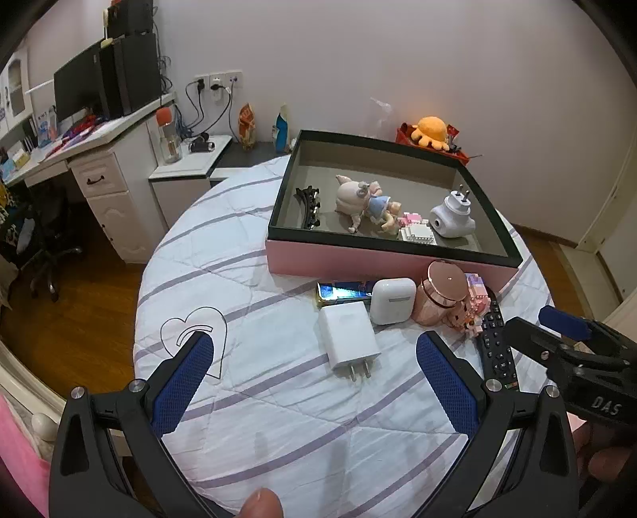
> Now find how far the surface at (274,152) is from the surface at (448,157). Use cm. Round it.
88 cm
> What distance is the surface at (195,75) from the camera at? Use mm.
839 mm
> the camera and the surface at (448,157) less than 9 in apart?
no
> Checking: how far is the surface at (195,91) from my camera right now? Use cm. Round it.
89 cm
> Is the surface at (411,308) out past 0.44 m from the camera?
no
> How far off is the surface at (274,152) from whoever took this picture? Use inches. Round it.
42 in
